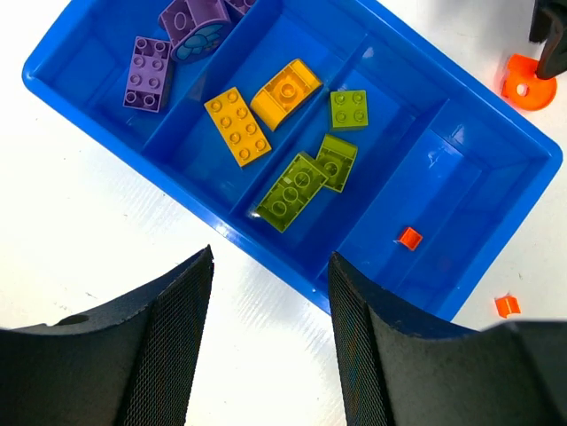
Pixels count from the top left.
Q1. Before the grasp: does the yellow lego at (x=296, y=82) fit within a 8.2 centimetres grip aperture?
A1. Yes.

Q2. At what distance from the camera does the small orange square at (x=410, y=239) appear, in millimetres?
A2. 321 millimetres.

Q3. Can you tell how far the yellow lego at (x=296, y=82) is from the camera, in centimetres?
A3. 30.5 centimetres.

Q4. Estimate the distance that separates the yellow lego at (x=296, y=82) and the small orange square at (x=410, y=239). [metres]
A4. 0.176 metres.

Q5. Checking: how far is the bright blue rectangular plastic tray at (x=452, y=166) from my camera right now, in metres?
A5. 0.330 metres.

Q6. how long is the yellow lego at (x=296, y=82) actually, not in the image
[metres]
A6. 0.059 metres.

